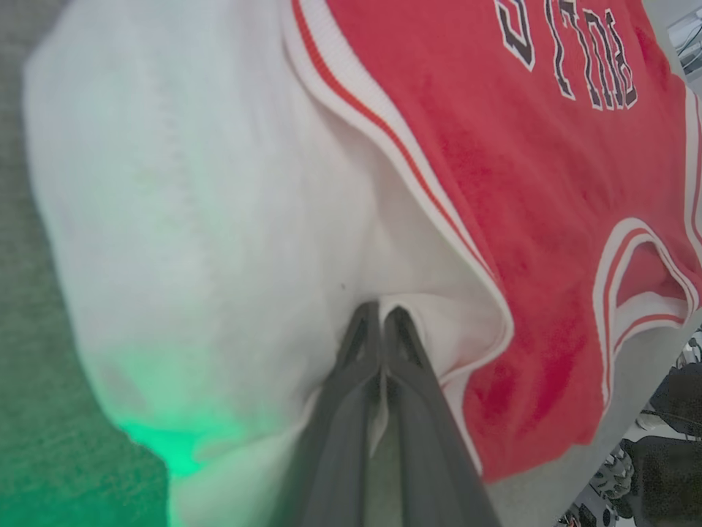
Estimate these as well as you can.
The distance of point (603, 165) from the white sleeve at pixel (213, 184) is about 17.3cm.
The white sleeve at pixel (213, 184) is at a depth of 6.7cm.
Straight-line distance, point (338, 177) to point (140, 24): 4.5cm.
By my estimate, point (338, 177) is 8.5cm from the camera.
Between point (603, 165) and point (140, 24), the more distant from the lens is point (603, 165).
By my estimate, point (512, 43) is 12.9cm from the camera.
When point (529, 391) and point (297, 239) are compared by distance to the camera, the closer is point (297, 239).
